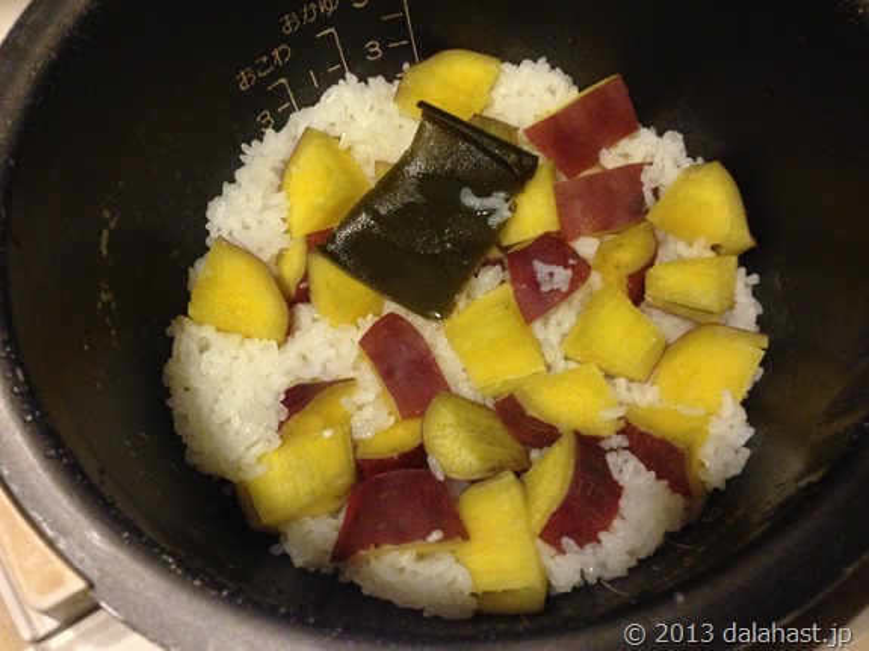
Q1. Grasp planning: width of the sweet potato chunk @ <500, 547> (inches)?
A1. 0.8 inches.

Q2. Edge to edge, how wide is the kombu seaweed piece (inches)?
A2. 1.4 inches.

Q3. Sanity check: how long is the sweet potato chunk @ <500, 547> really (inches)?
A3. 1.4 inches.

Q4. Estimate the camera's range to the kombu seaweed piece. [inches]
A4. 14.6 inches.

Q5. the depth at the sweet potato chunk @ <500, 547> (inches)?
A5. 13.0 inches.

